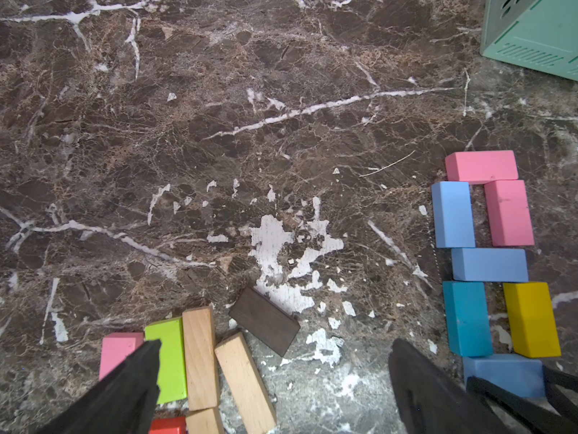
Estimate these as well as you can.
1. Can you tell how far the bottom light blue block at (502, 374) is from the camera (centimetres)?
21.4 centimetres.
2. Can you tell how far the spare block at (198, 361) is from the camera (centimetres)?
20.8 centimetres.
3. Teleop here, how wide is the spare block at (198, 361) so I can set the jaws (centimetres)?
2.6 centimetres.
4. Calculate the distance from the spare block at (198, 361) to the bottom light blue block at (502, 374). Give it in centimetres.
26.7 centimetres.
